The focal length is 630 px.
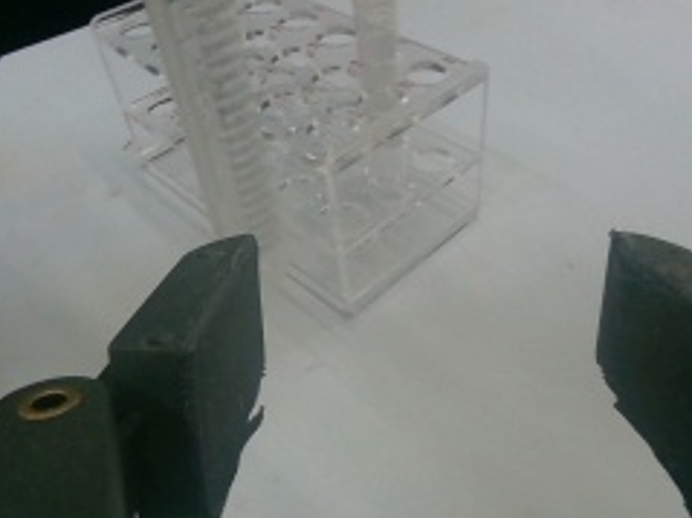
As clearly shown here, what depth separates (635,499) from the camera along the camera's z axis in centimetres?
18.3

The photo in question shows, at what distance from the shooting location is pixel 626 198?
27.9 cm

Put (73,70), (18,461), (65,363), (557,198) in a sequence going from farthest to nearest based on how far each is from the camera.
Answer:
(73,70) > (557,198) > (65,363) > (18,461)

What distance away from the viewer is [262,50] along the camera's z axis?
259mm

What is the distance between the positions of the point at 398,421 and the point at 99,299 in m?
0.14

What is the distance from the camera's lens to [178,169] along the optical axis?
325 mm

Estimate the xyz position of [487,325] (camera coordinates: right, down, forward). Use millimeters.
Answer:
(54, 25, 237)

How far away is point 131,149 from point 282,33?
12.1 centimetres

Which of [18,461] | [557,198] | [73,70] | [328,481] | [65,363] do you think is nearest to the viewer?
[18,461]

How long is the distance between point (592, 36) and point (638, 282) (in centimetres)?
34.7

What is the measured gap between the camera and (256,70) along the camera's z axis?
24.9cm

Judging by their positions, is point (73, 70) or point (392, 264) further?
point (73, 70)

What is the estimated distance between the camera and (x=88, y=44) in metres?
0.43

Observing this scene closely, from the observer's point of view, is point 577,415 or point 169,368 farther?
point 577,415

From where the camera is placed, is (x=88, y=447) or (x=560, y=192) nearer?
(x=88, y=447)

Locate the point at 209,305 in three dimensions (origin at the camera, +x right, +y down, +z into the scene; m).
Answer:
(-0.017, 0.006, 0.081)

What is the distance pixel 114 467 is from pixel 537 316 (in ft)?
0.66

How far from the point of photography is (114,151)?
343 millimetres

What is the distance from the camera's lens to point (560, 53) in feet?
1.23

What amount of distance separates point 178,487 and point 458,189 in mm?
233

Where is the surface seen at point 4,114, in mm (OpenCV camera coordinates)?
(-196, -83, 379)

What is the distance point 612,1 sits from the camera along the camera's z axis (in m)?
0.42
